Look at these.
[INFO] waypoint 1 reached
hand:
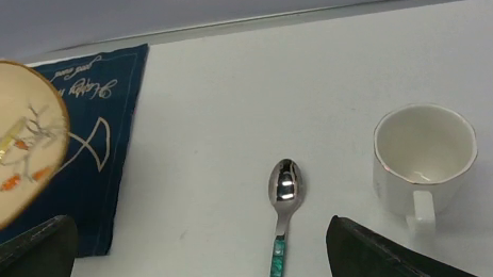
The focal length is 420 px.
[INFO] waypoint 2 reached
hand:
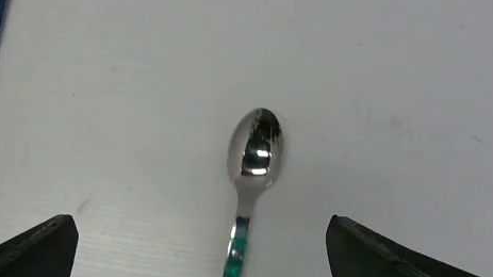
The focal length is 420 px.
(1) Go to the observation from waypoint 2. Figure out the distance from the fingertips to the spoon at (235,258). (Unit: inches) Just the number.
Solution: 6.2
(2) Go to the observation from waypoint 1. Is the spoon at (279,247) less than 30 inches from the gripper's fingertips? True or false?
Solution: true
